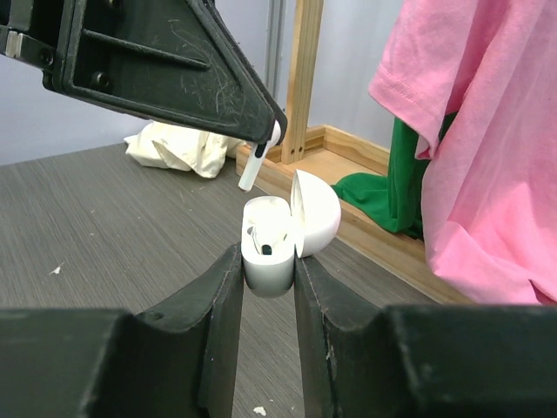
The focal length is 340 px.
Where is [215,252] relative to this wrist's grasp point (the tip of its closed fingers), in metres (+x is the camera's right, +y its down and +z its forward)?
(-0.072, 0.033, 0.286)

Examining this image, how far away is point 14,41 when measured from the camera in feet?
0.390

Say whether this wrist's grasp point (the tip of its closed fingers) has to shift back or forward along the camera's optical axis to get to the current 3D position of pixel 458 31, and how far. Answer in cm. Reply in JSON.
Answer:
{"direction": "forward", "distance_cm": 8.0}

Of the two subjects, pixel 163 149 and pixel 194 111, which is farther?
pixel 163 149

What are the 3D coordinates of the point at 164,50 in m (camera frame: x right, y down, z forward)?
(-0.043, -0.063, 0.132)

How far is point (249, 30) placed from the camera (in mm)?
816

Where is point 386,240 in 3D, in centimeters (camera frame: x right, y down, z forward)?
(13.9, 3.4, 41.9)

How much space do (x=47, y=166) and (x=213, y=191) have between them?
11.68 inches

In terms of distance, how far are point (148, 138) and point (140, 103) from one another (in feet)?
1.594

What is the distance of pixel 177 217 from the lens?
493mm

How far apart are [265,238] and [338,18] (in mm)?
747

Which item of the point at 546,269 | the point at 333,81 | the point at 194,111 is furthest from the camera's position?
the point at 333,81

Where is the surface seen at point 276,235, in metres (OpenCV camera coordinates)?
(0.001, 0.009, 0.131)

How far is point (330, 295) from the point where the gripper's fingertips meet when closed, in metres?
0.062

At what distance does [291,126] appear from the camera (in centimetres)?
61.3

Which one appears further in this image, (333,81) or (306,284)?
(333,81)

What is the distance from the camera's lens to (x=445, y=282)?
379 millimetres

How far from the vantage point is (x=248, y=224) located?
0.459 feet

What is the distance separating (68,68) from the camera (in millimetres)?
126

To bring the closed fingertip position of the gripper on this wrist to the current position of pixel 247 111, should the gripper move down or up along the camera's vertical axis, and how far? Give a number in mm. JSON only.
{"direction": "up", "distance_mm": 56}

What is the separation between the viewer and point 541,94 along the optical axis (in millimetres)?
313

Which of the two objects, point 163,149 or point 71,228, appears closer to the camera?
point 71,228

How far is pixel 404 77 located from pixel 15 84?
651mm

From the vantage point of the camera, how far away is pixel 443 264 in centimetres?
34.0

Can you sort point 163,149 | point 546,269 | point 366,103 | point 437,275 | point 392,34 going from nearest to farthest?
point 392,34, point 437,275, point 546,269, point 163,149, point 366,103

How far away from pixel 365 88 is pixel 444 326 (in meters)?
0.768

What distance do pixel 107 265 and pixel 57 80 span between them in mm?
318
